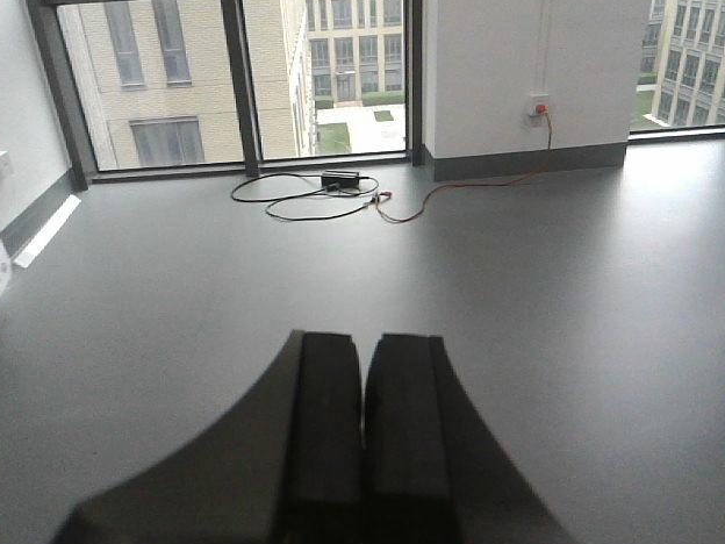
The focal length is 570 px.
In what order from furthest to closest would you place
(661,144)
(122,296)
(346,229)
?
(661,144), (346,229), (122,296)

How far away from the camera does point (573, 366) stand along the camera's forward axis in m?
1.45

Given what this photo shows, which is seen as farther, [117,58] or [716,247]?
[117,58]

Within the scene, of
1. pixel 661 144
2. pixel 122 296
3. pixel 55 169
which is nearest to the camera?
pixel 122 296

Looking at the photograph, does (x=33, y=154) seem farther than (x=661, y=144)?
No

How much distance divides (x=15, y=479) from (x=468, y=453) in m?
1.41

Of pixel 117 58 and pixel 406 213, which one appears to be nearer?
pixel 406 213

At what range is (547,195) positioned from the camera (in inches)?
93.91

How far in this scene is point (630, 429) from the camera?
126.7 cm

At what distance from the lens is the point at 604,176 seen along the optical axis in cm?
253.5

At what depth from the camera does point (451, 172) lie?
2580 mm

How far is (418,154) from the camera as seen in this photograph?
2.76 metres

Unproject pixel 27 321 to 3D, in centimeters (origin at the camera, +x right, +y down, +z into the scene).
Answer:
(-102.9, 15.1, 175.4)

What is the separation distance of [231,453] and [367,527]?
24mm

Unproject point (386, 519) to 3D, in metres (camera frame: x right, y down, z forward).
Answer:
(0.004, 0.037, 0.088)

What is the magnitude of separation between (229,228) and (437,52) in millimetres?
1116

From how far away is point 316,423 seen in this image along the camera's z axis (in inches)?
4.04

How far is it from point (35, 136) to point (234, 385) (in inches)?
64.16

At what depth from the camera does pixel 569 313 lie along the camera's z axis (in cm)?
165.2

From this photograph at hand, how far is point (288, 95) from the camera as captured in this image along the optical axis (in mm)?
2724

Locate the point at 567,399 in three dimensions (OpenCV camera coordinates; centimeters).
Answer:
(47.5, 29.4, 135.5)

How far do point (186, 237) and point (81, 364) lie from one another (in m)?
0.77

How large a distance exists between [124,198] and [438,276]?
1578mm
